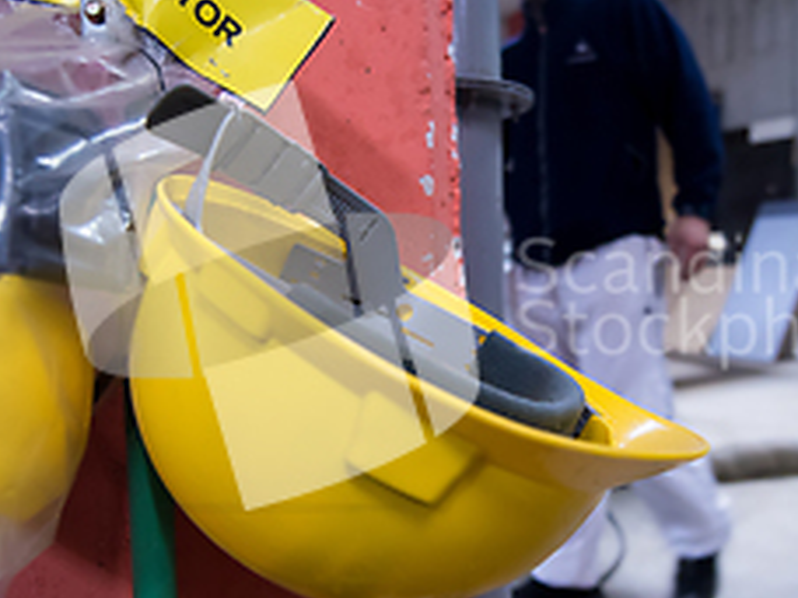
The yellow hard hat at pixel (355, 403) is at a depth of thirty-eight centimetres.
The camera is separated from the spot at (208, 5) by forty-seven centimetres.
The segment joining the yellow hard hat at pixel (355, 403) and the spot at (208, 5) has a length of twenty-six centimetres.
The spot at (285, 375) appears at a camera distance of thirty-nine centimetres.
The spot at (148, 50) sits forty-seven centimetres from the camera.
Judging by eye, the spot at (243, 64) is forty-seven centimetres from the camera.
